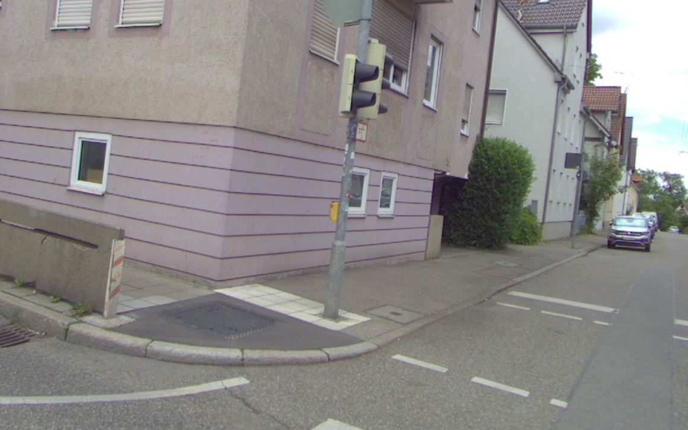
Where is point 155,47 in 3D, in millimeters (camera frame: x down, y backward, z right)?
(-2056, -7257, -2389)

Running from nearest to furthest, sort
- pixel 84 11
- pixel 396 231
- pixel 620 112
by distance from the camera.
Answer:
pixel 84 11 < pixel 396 231 < pixel 620 112

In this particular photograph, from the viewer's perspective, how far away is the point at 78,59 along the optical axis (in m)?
7.96

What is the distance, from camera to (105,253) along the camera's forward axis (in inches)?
205

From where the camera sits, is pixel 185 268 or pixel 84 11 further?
pixel 84 11

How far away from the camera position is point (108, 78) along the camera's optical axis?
25.3ft

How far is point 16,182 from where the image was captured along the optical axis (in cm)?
861

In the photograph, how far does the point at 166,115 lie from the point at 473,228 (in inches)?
506

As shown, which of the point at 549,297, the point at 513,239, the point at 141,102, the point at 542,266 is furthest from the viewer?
the point at 513,239

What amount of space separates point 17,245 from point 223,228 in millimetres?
2165

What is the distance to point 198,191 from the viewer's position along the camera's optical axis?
698 centimetres

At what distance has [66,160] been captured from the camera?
8.11 metres

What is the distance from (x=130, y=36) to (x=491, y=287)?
7.00 m

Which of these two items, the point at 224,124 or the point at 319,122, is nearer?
the point at 224,124

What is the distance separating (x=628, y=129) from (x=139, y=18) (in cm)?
7095

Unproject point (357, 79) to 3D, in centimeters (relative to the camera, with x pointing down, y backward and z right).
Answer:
(-134, -606, 14)

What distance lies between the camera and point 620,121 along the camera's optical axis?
56.1 meters

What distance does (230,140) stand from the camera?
6751 mm

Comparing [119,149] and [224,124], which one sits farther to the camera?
[119,149]

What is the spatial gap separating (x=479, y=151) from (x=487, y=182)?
3.00 feet

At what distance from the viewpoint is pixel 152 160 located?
24.1 feet

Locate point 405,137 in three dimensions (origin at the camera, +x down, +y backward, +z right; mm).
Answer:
(-1394, -11105, 1129)

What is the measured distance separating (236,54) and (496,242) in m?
13.3
